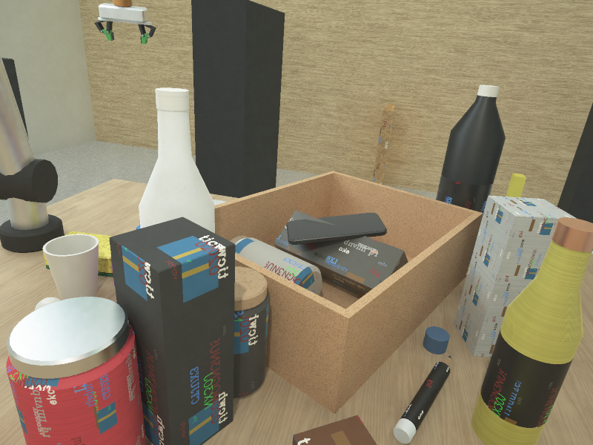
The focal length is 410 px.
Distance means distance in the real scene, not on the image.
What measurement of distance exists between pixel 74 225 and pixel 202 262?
60.3 centimetres

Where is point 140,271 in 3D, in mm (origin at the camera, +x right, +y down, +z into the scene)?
(-115, 36, 299)

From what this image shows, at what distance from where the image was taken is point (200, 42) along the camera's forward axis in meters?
2.344

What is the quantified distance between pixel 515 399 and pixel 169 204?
0.367m

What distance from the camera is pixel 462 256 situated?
2.112 ft

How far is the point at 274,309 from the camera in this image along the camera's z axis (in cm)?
44.0

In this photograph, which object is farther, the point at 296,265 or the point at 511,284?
the point at 296,265

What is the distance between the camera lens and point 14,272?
2.043 ft

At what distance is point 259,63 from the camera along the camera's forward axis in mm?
2542

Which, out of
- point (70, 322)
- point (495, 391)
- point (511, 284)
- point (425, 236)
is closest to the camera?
point (70, 322)

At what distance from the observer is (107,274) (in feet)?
2.059

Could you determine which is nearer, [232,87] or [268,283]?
[268,283]

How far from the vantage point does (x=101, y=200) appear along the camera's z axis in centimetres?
91.6

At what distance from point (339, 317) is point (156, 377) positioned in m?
0.166

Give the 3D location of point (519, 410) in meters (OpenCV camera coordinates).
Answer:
(0.203, 0.170, 0.369)

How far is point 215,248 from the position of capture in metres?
0.318

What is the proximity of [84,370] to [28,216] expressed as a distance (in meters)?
0.513
